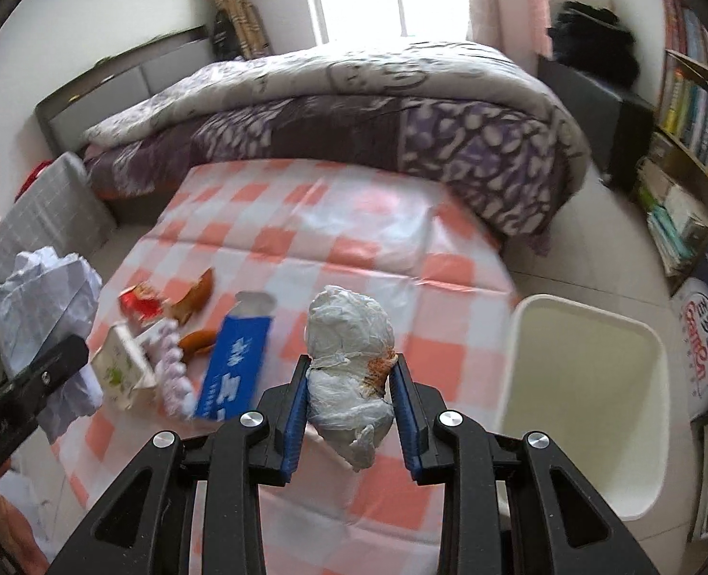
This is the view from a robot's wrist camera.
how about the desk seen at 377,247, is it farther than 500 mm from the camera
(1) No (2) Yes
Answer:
1
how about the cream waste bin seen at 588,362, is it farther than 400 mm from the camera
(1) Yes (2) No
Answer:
2
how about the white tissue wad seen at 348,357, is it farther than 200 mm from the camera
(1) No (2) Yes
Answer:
1
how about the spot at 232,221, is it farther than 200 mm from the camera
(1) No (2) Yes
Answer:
2
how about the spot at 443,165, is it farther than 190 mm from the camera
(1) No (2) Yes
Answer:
2
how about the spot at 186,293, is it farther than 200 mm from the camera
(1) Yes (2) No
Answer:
1
